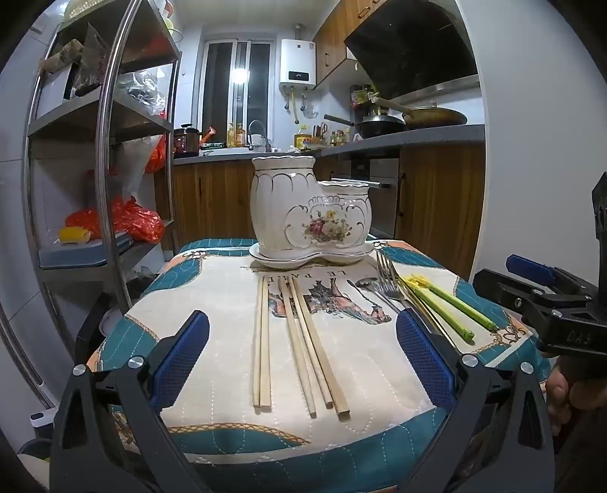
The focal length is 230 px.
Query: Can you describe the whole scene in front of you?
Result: You are in a kitchen, facing a table covered with a cream and teal patterned cloth. On it are a white floral container, several wooden chopsticks, some metal cutlery and a few green and yellow items. Behind it are wooden cabinets, a dark counter with pans under a black range hood, and a metal shelf rack on the left.
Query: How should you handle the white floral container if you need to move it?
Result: Gently, keeping it upright and well supported.
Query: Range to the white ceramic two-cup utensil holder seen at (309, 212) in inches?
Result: Looks like 11.5 inches.
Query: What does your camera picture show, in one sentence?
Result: It shows gripper fingers in front of a cloth-covered kitchen table set with utensils and a decorated white container.
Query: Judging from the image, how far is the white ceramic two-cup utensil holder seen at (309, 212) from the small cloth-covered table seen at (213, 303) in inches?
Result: Close to 6.3 inches.
